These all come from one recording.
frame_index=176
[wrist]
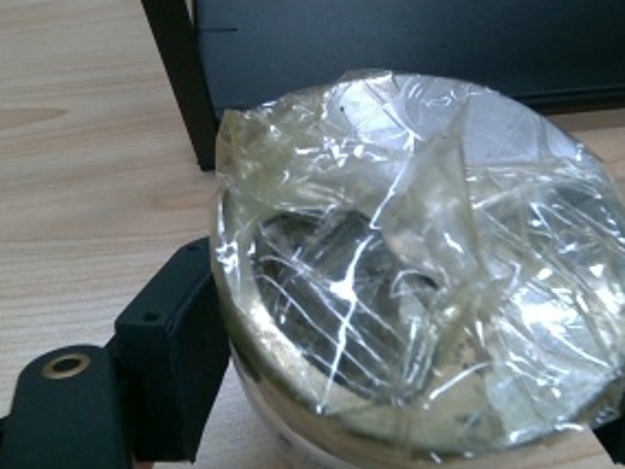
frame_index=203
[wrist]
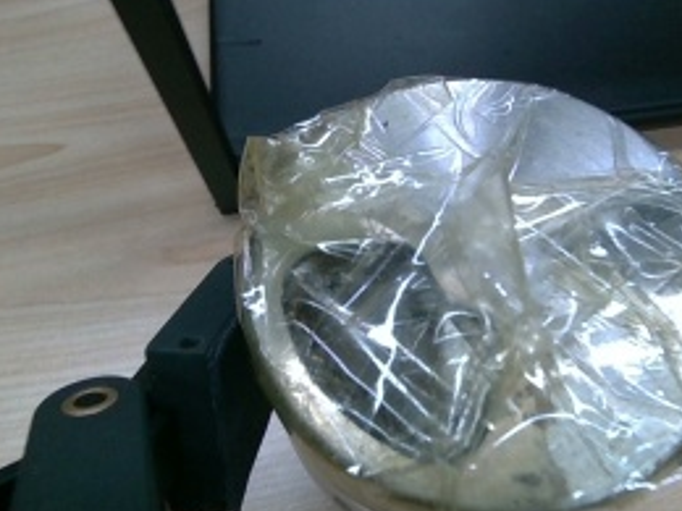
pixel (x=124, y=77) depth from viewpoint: 9 inches
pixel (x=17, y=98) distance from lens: 9 inches
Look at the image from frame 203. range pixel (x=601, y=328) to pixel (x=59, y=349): 6 inches
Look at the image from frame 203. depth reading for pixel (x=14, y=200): 8 inches
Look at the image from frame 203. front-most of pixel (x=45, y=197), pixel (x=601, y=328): pixel (x=601, y=328)
